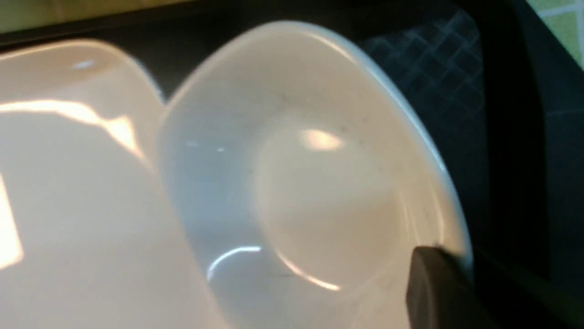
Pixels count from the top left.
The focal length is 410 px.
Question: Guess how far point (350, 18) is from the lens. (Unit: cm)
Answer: Estimated at 15.7 centimetres.

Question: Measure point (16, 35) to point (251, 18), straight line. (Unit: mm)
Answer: roughly 113 millimetres

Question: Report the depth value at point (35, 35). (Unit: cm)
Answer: Its depth is about 18.8 centimetres.

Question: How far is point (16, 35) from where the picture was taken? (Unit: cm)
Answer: The depth is 18.9 centimetres.

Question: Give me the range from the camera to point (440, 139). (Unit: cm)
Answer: Its depth is about 15.6 centimetres.

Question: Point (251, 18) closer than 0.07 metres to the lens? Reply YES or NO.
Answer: NO

